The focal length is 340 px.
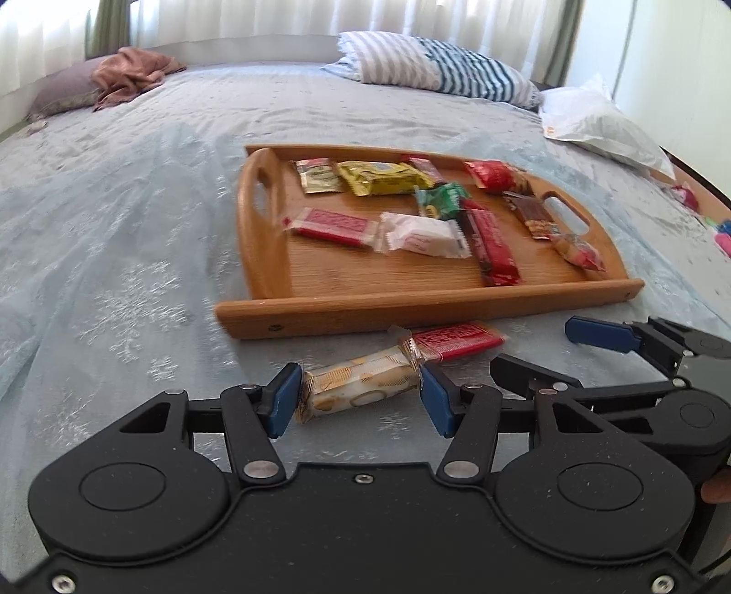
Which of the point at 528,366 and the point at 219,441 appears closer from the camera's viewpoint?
the point at 219,441

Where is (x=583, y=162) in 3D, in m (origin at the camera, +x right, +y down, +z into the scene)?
(0.569, -0.325, 0.711)

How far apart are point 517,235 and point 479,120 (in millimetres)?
654

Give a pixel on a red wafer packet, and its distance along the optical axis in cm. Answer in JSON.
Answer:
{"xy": [457, 341], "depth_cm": 18.7}

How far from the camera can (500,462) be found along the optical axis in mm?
141

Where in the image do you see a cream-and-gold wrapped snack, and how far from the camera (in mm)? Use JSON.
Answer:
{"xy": [359, 389], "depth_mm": 146}

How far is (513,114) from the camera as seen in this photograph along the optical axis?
1.04m

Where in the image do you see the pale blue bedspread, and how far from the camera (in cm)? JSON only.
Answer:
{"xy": [114, 229], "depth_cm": 22.3}

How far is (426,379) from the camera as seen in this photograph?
12.8 centimetres

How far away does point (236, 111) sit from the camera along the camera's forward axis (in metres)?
0.55

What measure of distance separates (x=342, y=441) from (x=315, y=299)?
75mm

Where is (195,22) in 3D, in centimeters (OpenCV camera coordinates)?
(-77.4, -121.2, 105.2)

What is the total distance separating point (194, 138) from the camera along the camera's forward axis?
359 millimetres

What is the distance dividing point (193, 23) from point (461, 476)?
1.78 metres

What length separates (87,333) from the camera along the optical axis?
15.6 cm

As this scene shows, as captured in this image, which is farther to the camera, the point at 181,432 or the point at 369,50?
the point at 369,50

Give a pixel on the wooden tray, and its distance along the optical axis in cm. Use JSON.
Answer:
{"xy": [411, 311], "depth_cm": 19.6}

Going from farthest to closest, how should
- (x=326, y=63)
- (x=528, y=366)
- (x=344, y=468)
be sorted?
(x=326, y=63) > (x=528, y=366) > (x=344, y=468)

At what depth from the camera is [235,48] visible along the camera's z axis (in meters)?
1.21

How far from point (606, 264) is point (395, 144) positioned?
0.34m

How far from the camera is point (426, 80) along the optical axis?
3.449 ft
